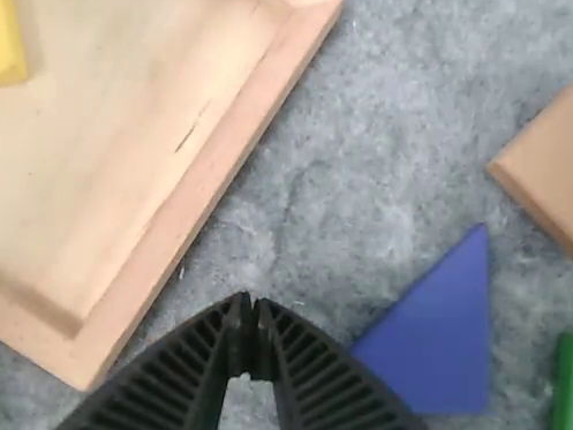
Operator: I want to know how far the square wooden tray at pixel 255,89 is from the tan triangle at pixel 553,171. Answer in millimeters.
Robot: 81 millimeters
Operator: How far does the square wooden tray at pixel 255,89 lie from the point of view of this shot (millimeters)?
Robot: 142 millimeters
Operator: Camera distance of the tan triangle at pixel 553,171 (millimeters)?
Robot: 138 millimeters
